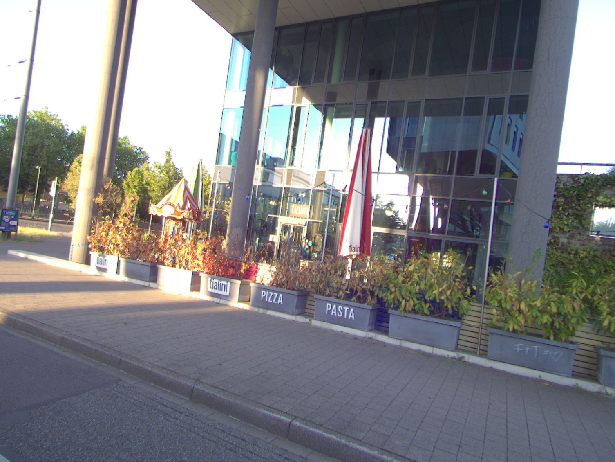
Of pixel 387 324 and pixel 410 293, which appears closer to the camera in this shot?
pixel 410 293

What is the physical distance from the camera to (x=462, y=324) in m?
6.08

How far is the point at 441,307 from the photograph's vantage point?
6.45m

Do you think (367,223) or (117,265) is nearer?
(117,265)

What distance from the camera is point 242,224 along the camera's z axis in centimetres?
1179

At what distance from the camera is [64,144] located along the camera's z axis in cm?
6855

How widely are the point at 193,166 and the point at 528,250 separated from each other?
38.2 feet

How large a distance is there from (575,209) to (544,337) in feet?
45.6

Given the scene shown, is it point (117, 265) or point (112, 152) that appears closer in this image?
point (117, 265)

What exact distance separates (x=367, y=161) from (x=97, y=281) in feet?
23.7

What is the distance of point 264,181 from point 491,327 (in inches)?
522

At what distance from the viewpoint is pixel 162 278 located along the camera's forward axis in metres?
8.46

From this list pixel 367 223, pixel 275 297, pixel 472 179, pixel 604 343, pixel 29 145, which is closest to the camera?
pixel 604 343

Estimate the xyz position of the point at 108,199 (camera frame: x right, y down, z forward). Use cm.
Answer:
(-593, -90, 1161)

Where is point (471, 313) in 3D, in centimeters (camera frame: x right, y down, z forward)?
(250, 122, 637)

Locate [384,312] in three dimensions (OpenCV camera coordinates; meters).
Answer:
(1.29, 1.32, 6.93)

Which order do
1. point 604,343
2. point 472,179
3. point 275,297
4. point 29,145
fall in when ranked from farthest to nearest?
point 29,145
point 472,179
point 275,297
point 604,343

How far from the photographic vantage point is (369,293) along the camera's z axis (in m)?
6.61

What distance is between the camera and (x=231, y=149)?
19.3m

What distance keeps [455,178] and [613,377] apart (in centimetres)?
1005

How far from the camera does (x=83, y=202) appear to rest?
35.9 ft

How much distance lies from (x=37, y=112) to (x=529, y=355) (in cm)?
8145

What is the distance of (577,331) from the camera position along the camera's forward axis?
229 inches
